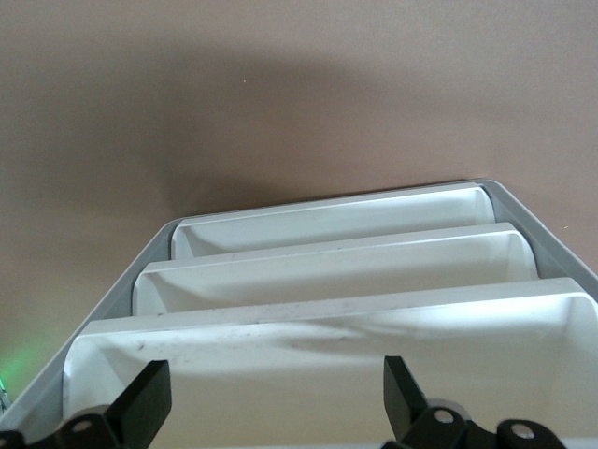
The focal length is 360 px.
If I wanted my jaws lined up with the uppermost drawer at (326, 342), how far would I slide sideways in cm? 2.2 centimetres to the right
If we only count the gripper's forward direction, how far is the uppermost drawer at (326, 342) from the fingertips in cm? 1.3 centimetres
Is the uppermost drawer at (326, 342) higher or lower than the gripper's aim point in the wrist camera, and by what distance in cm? 0.6 centimetres up
